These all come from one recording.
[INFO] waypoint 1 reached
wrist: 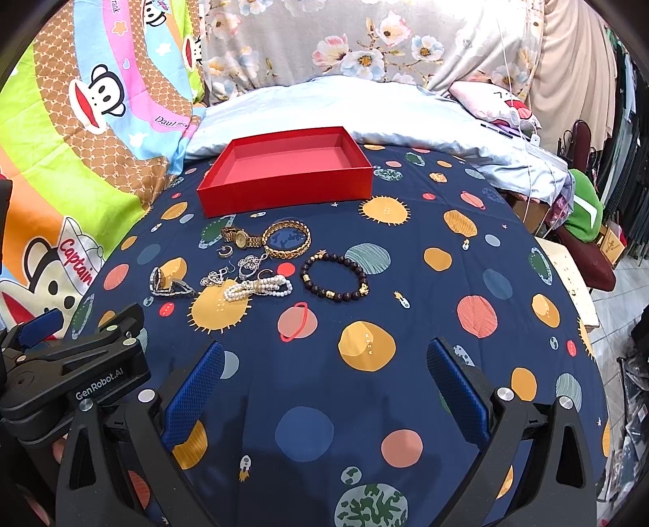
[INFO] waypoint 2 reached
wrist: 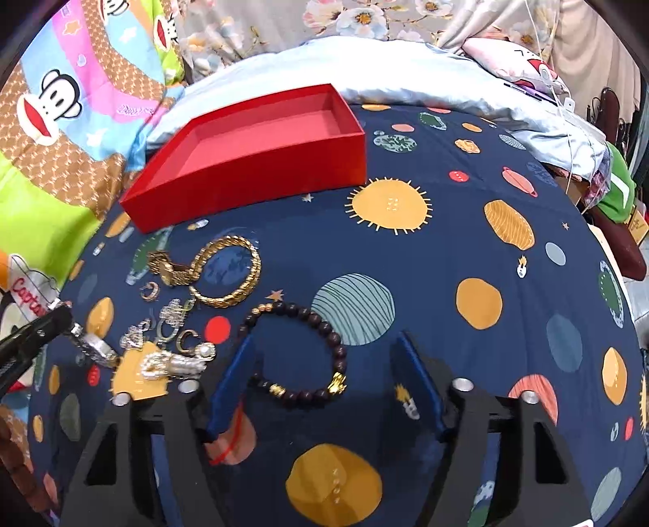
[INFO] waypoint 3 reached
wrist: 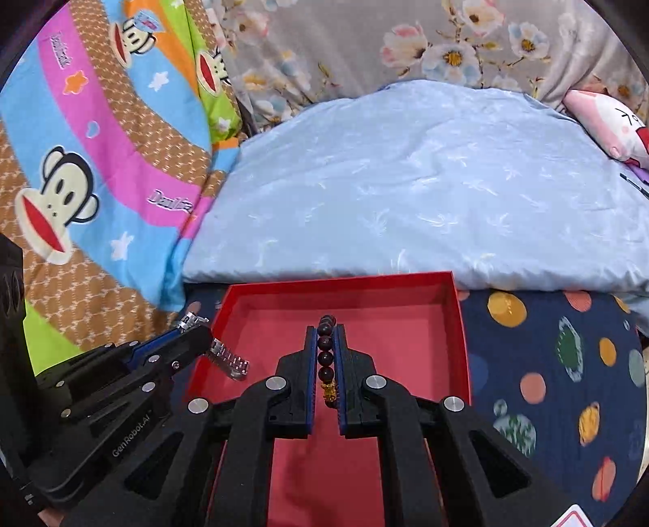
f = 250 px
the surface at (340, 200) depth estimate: 35.2 cm
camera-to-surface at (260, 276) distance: 30.0 cm
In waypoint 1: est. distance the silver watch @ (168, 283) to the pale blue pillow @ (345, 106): 74.9 cm
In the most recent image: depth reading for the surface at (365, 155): 43.9 cm
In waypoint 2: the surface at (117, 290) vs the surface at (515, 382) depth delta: 7.8 cm
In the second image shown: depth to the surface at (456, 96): 31.7 cm
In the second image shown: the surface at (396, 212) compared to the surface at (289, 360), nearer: the surface at (289, 360)
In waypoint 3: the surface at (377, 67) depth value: 65.5 cm
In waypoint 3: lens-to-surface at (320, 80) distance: 73.7 cm
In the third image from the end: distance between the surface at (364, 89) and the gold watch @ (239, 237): 104.7 cm
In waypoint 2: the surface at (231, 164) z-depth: 17.7 cm
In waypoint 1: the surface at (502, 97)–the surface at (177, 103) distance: 128.8 cm
